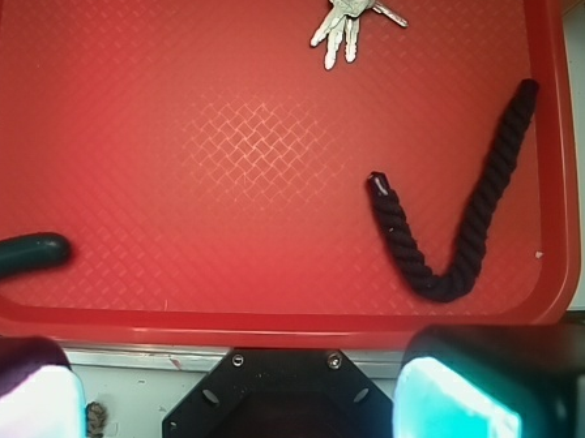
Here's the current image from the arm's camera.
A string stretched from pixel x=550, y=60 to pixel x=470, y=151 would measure 3.3 in.
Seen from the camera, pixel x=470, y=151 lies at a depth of 12.0 in.
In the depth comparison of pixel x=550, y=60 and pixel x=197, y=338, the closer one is pixel x=197, y=338.
